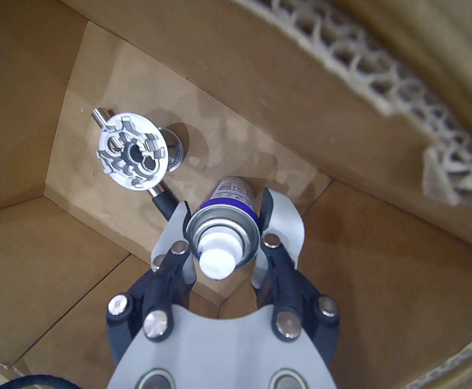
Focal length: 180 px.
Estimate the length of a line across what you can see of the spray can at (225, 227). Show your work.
Physical span ≈ 3.9 cm
Edge pixels: (187, 236), (257, 221)
Span in pixels = √((257 − 187)² + (236 − 221)²) = 72 px
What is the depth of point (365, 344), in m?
0.072
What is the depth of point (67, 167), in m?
0.206
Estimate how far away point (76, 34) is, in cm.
15.1
